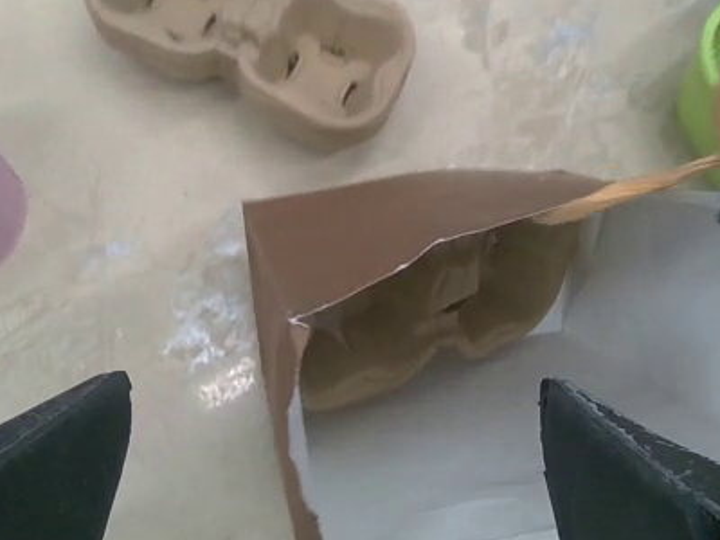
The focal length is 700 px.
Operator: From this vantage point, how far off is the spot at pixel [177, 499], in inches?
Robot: 17.1 inches from the camera.
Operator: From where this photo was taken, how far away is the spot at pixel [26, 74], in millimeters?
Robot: It's roughly 498 millimeters from the lens.
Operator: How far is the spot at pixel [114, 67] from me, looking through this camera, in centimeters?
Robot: 51.0 centimeters from the camera.
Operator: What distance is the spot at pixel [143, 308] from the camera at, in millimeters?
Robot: Looks like 465 millimeters.
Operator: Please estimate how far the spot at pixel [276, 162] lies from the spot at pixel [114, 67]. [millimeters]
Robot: ~137 millimeters
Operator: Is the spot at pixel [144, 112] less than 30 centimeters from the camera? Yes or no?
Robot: No.
